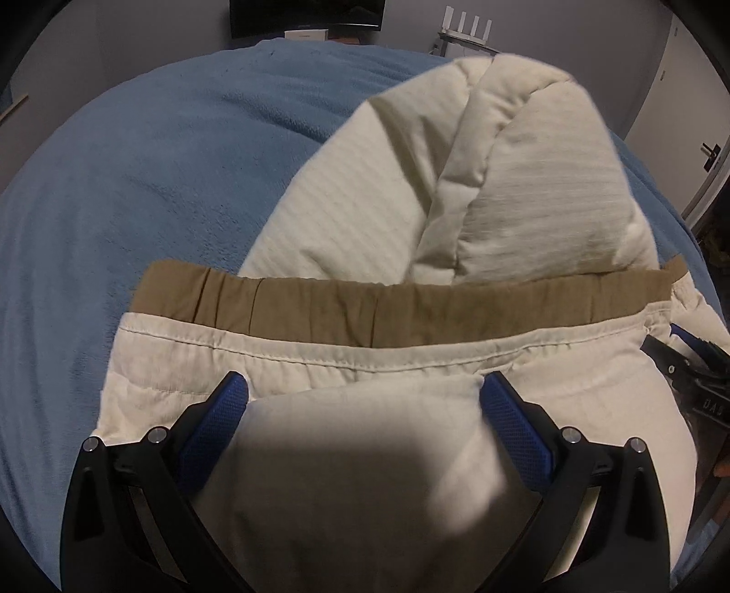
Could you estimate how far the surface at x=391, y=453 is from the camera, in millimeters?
95 mm
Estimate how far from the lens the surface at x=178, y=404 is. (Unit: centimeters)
9.9 cm
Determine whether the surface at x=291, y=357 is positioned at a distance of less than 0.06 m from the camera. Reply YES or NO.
NO
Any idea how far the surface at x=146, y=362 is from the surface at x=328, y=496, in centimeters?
9.9 cm
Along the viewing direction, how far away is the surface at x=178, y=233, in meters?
0.156 m
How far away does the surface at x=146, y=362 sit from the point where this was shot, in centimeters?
10.0 cm
